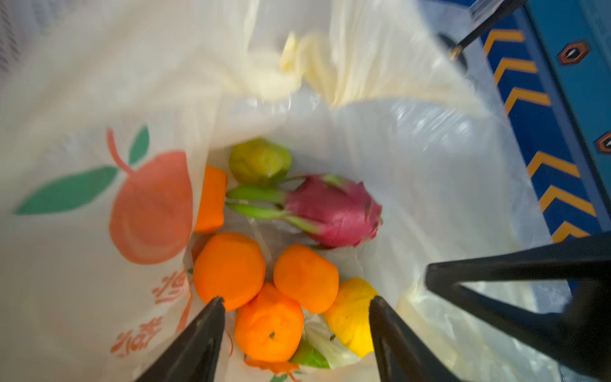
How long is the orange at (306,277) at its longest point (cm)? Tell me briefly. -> At its longest, the orange at (306,277) measures roughly 7.5 cm.
